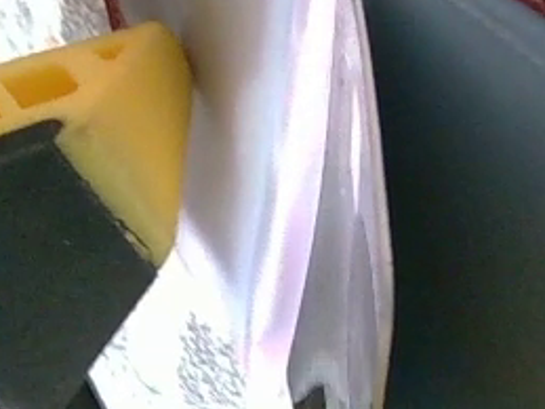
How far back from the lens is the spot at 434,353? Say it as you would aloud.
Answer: one hundred millimetres
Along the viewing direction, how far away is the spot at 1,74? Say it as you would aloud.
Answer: one hundred thirty-four millimetres
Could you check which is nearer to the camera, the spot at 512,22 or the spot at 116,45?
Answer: the spot at 512,22
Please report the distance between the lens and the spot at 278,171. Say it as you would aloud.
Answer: one hundred thirty-three millimetres
